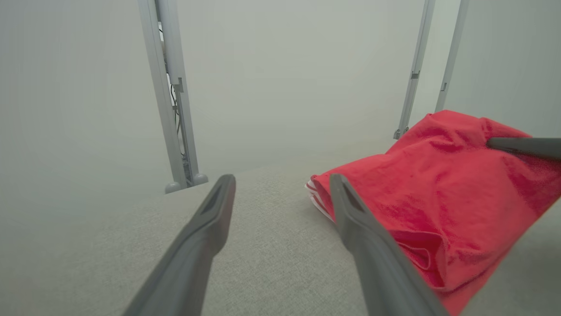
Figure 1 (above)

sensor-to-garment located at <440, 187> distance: 8.9 in
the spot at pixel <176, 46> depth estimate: 21.6 in
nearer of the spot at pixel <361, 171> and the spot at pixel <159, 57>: the spot at pixel <361, 171>
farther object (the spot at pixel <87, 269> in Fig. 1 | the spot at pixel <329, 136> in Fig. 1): the spot at pixel <329, 136> in Fig. 1
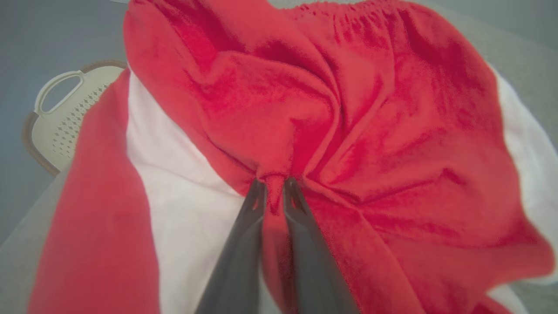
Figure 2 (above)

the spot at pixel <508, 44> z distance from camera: 5.1 in
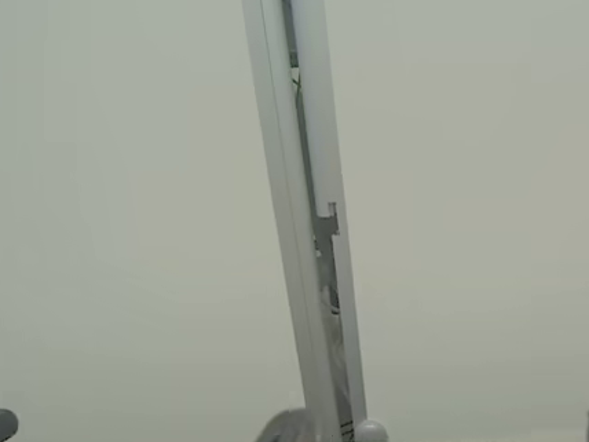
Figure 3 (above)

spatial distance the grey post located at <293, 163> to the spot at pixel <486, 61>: 8.7 in
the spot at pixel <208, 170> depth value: 30.0 in
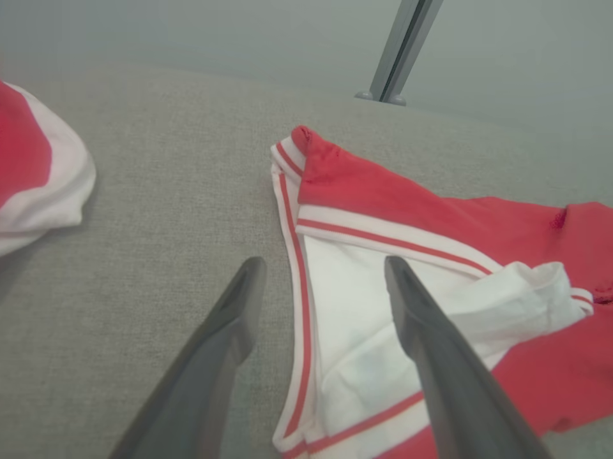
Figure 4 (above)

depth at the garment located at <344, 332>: 5.5 in
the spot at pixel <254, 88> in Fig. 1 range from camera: 26.9 in
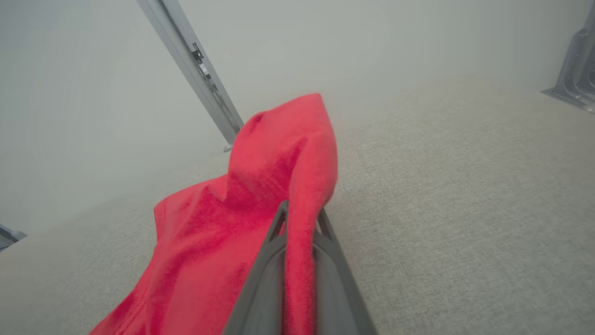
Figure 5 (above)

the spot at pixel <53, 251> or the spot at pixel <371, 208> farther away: the spot at pixel <53, 251>
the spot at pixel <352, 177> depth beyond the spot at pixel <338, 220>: 1.4 in
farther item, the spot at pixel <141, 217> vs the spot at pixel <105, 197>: the spot at pixel <105, 197>
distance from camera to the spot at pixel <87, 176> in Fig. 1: 20.5 in
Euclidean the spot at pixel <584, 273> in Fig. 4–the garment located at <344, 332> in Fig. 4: 6.1 in
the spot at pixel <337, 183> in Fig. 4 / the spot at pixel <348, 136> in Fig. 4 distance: 4.8 in
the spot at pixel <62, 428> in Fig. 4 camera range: 4.4 in
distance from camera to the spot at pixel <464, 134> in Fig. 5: 9.1 in
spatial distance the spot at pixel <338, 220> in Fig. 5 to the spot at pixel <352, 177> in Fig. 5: 2.2 in
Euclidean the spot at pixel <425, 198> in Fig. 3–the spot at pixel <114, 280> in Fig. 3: 13.8 in
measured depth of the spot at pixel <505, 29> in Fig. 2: 5.3 in
